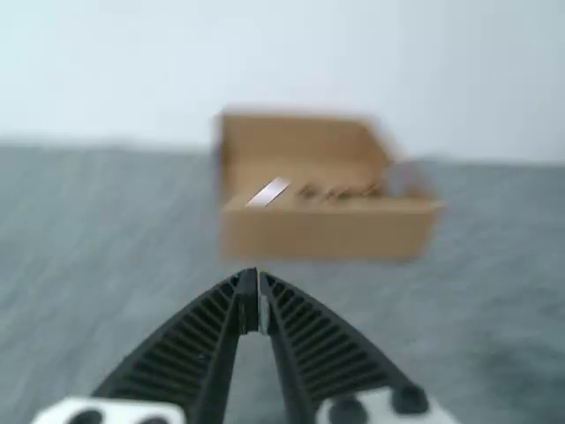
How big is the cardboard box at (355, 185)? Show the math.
True span ~ 21.7 cm
Edge pixels: (222, 185), (427, 185)
Apparent span = 427 - 222 = 205 px
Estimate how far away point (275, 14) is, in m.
0.430
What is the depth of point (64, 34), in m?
0.412
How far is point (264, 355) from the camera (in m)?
0.286
